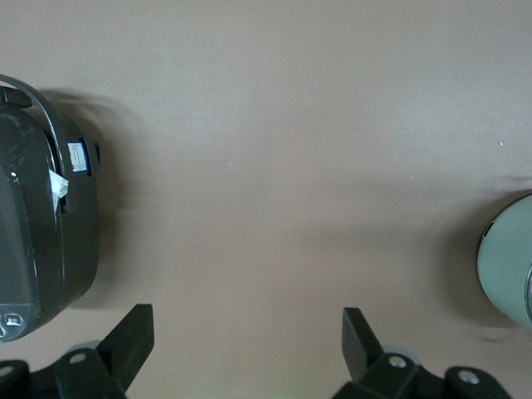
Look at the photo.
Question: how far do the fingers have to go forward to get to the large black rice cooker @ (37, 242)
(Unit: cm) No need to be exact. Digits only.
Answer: 27

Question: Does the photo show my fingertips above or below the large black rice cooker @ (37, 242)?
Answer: below

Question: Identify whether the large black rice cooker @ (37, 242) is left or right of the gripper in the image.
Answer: left

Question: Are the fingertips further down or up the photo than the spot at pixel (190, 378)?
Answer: up

